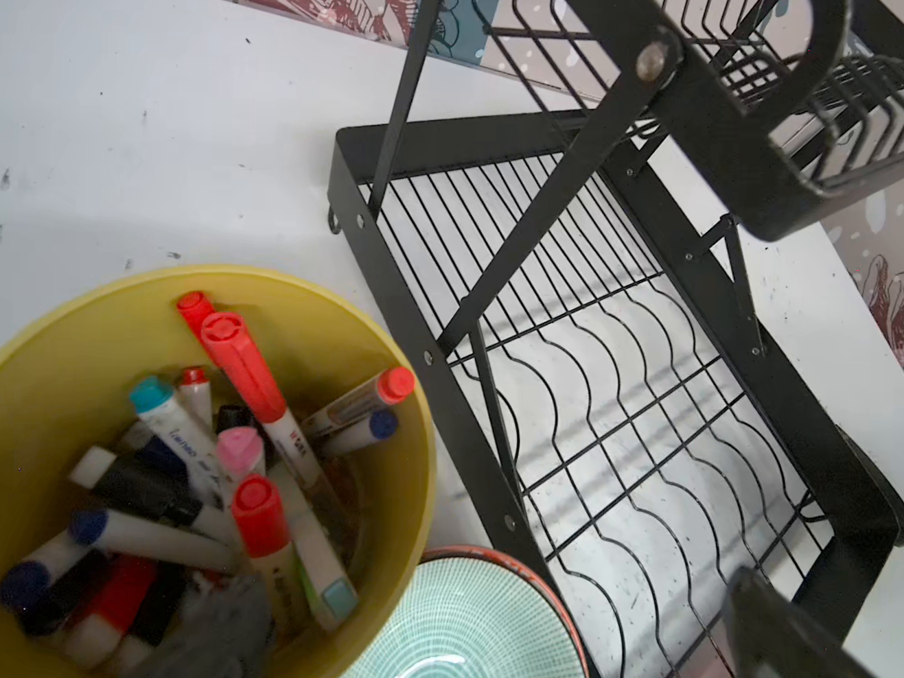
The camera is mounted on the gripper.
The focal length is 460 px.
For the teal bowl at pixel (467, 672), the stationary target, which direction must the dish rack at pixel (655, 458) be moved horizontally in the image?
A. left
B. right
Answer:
A.
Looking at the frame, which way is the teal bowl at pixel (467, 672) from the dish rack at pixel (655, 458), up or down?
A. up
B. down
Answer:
B.
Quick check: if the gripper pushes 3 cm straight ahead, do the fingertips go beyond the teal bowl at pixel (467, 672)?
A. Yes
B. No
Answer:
B.
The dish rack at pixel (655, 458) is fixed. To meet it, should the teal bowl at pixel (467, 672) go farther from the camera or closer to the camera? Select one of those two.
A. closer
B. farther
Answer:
B.
